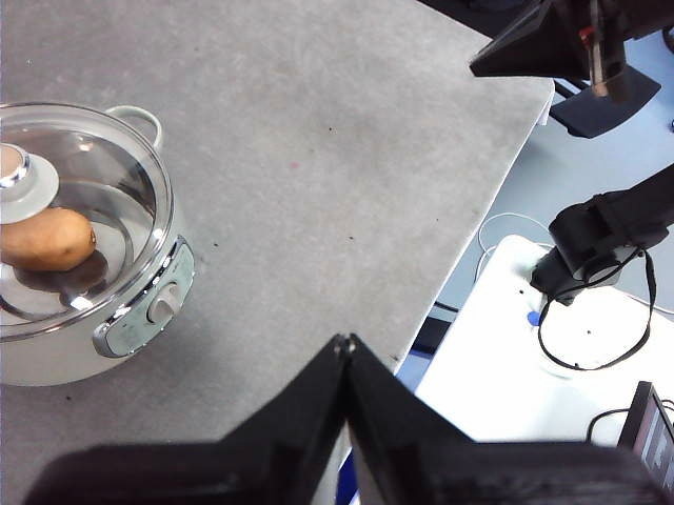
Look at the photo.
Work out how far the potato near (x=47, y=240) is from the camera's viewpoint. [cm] The camera sees the potato near (x=47, y=240) at a depth of 41.1 cm.
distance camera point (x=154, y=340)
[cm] Seen from the camera, point (x=154, y=340) lies at a depth of 50.7 cm.
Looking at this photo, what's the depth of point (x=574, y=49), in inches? Point (x=574, y=49) appears at a camera distance of 14.6 in.
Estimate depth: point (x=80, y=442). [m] In this image, the depth of point (x=80, y=442) is roughly 0.450 m.
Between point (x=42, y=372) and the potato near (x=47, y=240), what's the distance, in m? The distance of point (x=42, y=372) from the potato near (x=47, y=240) is about 0.114 m.
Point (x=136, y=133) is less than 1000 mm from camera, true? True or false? true
